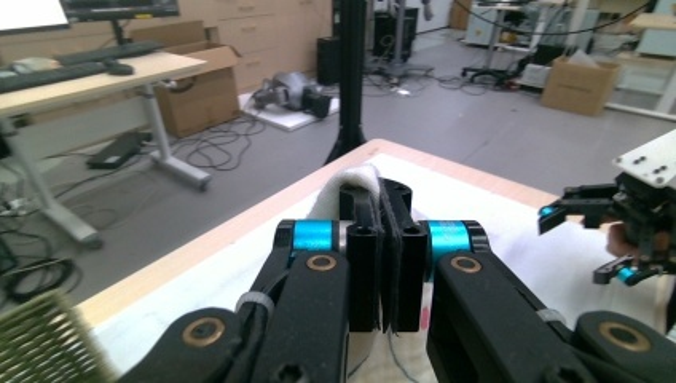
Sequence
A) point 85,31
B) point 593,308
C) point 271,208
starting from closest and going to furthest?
1. point 593,308
2. point 271,208
3. point 85,31

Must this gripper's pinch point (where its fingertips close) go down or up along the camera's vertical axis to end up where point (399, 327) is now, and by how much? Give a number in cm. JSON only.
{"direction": "down", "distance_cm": 2.5}

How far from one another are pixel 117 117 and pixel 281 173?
0.852m

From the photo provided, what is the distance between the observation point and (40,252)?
1.386m

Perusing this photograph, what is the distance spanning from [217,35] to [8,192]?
1.596 meters

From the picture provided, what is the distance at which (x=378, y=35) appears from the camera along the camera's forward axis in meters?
3.655

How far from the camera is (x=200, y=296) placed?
1.458ft

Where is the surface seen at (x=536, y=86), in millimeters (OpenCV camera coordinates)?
(1816, -957, 3152)

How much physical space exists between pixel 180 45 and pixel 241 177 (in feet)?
3.711

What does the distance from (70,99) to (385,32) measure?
10.227 ft

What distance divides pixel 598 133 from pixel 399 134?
1441 mm

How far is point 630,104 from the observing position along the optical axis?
2925 mm

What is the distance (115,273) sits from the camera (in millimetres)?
1298

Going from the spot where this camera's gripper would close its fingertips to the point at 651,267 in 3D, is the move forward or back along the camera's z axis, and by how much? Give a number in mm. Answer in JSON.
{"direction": "forward", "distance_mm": 236}

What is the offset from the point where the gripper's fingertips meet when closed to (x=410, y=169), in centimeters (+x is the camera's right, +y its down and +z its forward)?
(14.1, -5.2, 60.8)

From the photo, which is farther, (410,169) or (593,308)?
(410,169)

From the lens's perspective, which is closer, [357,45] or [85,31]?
[357,45]

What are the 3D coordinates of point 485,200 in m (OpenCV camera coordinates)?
(0.268, 0.016, 0.630)

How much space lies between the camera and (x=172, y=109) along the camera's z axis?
2.205 metres

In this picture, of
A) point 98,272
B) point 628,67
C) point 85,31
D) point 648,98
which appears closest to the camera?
point 98,272

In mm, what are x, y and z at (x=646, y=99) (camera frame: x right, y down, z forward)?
(2736, -814, 3051)

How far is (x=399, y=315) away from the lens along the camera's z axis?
8.2 centimetres

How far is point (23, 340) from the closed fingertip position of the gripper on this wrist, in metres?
0.350

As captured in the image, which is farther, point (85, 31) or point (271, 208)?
point (85, 31)

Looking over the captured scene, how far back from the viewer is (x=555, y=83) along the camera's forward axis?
2801 mm

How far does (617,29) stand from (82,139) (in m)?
4.566

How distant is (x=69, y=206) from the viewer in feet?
5.431
